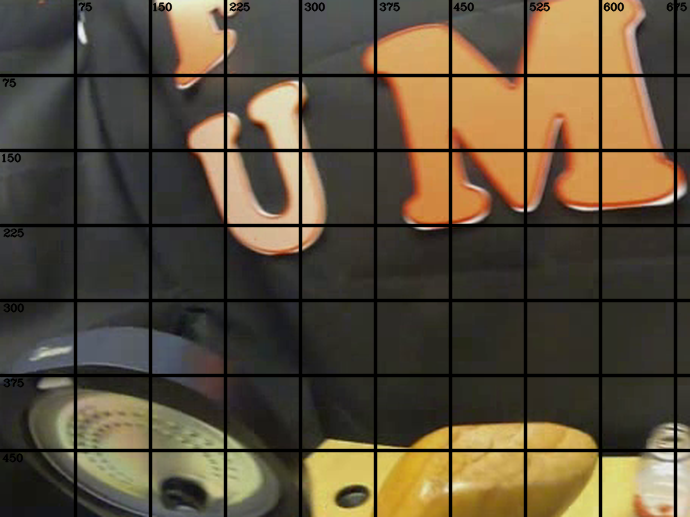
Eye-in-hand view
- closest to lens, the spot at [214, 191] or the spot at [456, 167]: the spot at [456, 167]
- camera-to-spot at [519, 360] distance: 62.3 centimeters
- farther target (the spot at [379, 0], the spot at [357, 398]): the spot at [357, 398]
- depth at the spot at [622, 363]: 54.2 centimeters
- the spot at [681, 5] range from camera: 38.6 centimeters
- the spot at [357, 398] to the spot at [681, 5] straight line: 82.7 centimeters
